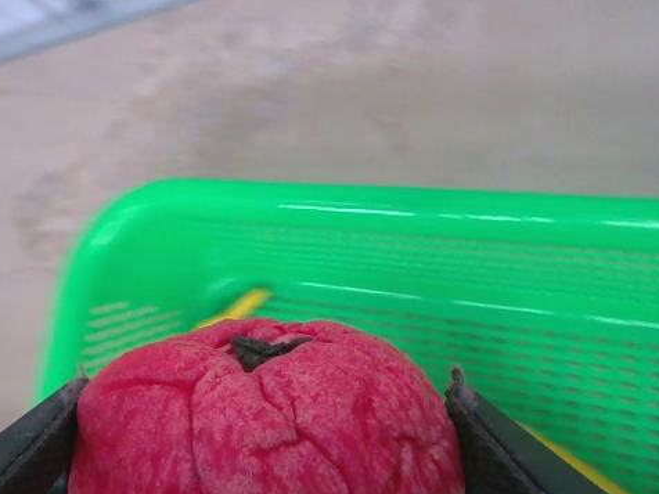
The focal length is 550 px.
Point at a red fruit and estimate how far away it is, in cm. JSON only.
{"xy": [316, 455], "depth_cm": 6.7}
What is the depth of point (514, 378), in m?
0.28
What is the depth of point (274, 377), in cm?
7.8
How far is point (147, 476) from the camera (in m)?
0.07
